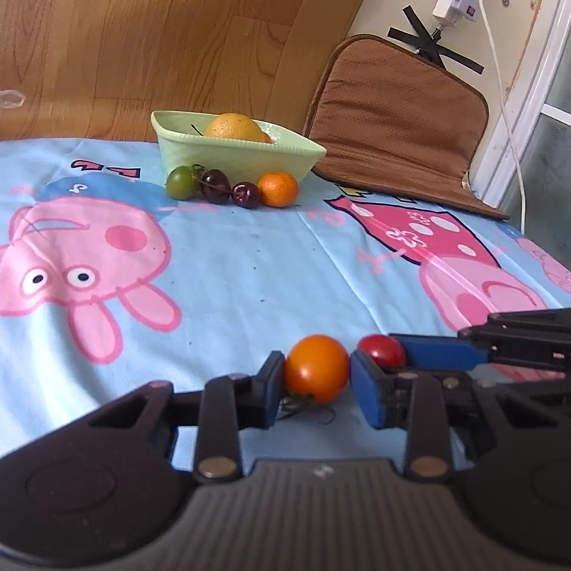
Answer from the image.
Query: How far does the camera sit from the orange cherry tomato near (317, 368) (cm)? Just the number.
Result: 14
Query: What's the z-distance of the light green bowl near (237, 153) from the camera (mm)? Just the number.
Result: 299
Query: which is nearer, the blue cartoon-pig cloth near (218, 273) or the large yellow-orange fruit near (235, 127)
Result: blue cartoon-pig cloth
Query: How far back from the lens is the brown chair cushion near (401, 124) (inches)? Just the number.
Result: 23
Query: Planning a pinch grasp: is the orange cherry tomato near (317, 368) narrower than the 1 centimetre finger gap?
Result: no
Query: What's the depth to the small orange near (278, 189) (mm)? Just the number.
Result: 315
